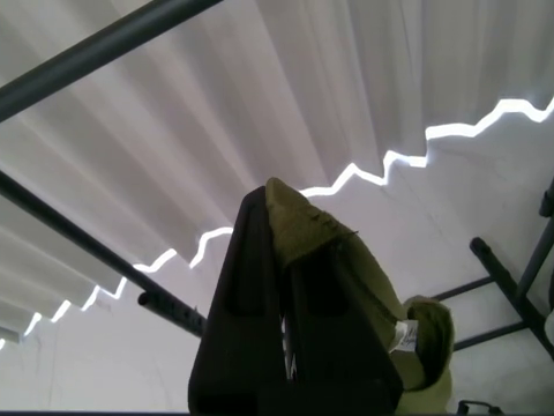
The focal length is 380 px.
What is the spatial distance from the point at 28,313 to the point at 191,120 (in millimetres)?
1218

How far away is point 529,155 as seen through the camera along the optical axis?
1.364 m

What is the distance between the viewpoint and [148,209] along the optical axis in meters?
1.323

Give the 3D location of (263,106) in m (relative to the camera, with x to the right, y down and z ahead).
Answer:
(-0.043, -0.315, 1.161)

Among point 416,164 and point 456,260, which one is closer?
point 456,260

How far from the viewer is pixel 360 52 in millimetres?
1091

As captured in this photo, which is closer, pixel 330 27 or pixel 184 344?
pixel 330 27

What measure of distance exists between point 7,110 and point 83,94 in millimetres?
730

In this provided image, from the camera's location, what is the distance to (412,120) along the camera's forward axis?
1.325 meters

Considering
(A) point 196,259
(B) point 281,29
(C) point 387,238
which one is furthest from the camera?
(A) point 196,259

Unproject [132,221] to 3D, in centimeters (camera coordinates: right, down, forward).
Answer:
(-54.1, 5.0, 134.0)

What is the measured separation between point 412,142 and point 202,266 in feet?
3.107

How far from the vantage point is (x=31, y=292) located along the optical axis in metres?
1.453

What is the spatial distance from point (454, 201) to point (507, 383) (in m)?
0.583

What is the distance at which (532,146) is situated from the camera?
4.538 feet

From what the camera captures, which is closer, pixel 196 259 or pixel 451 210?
pixel 451 210

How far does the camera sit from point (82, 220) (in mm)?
1256

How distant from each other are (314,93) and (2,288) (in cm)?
140.6

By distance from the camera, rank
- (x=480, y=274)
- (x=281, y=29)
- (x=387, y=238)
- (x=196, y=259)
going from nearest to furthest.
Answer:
(x=281, y=29) < (x=480, y=274) < (x=387, y=238) < (x=196, y=259)

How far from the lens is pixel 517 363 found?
104.8 cm

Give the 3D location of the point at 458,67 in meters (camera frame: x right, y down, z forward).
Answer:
(0.577, -0.449, 1.241)

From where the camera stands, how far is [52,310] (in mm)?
1583

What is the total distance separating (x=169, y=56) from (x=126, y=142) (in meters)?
0.311
